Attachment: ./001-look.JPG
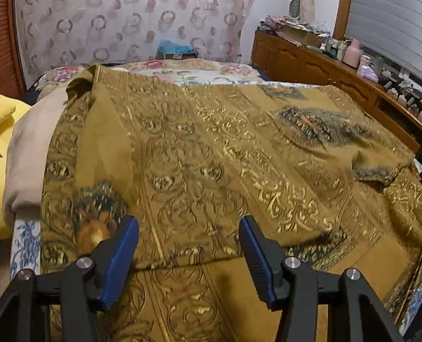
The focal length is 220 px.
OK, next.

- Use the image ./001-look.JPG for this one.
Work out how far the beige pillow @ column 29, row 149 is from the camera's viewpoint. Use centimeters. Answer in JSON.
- {"value_cm": 15.6}
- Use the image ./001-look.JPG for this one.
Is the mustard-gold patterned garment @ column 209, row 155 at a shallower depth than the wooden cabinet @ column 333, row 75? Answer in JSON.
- {"value": true}
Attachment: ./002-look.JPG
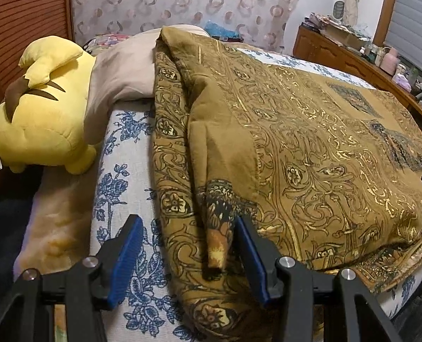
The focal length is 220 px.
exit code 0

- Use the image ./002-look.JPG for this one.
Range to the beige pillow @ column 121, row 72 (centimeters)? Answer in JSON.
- {"value_cm": 20.4}
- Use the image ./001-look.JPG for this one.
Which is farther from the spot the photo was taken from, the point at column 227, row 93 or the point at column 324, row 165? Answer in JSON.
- {"value": "point at column 227, row 93"}
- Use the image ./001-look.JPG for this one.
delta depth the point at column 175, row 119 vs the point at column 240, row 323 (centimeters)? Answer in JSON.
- {"value_cm": 12.5}
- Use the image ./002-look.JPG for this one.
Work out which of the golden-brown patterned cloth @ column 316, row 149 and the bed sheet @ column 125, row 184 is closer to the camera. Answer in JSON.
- {"value": "bed sheet"}
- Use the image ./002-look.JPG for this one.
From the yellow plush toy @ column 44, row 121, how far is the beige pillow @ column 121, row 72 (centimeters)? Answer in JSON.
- {"value_cm": 21.7}
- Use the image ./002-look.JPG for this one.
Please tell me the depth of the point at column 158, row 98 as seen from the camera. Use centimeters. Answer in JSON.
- {"value_cm": 17.7}
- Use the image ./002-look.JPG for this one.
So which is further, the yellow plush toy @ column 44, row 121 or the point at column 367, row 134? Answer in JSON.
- {"value": "yellow plush toy @ column 44, row 121"}
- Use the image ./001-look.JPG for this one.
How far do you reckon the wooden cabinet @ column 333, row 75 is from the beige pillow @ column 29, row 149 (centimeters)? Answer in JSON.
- {"value_cm": 168.1}
